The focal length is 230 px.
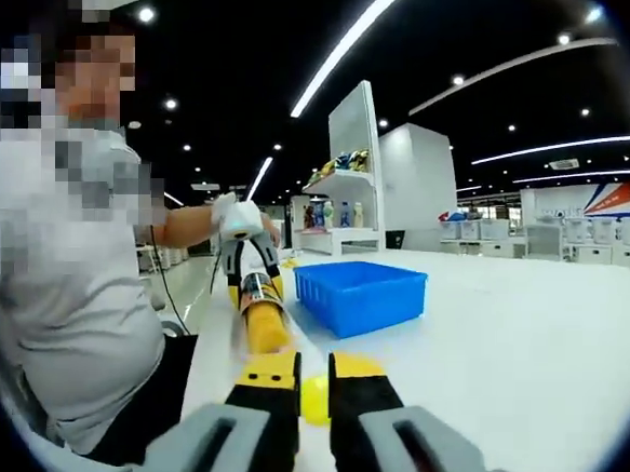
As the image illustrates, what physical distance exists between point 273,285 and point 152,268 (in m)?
6.450

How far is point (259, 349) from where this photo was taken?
20.1 cm

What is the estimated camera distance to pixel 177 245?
476 millimetres

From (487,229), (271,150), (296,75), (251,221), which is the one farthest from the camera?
(271,150)

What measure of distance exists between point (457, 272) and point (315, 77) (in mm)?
2329

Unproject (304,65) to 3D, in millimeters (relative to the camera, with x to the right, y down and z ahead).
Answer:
(-133, -2028, 2147)

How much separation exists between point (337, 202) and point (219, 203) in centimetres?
150.5

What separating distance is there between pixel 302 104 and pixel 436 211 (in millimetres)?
2406

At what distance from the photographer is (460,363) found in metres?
0.181

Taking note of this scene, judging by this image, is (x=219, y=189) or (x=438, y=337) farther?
(x=219, y=189)

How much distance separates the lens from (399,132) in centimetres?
310.1

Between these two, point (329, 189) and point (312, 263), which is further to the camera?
point (329, 189)

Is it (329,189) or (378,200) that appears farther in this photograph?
(329,189)

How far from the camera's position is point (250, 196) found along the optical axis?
5.895 meters

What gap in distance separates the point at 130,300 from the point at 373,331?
375 mm

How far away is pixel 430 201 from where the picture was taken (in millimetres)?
3000

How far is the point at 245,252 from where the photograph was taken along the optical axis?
4.452ft

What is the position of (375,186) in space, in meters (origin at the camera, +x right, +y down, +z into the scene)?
(0.403, -0.334, 1.465)

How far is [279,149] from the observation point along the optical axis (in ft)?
15.010

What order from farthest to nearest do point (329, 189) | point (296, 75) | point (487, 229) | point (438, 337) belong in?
point (296, 75), point (487, 229), point (329, 189), point (438, 337)

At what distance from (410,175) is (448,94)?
1.351 meters

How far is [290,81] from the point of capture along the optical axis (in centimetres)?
246.1

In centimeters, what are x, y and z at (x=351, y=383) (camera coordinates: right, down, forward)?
(1.4, 5.8, 7.5)
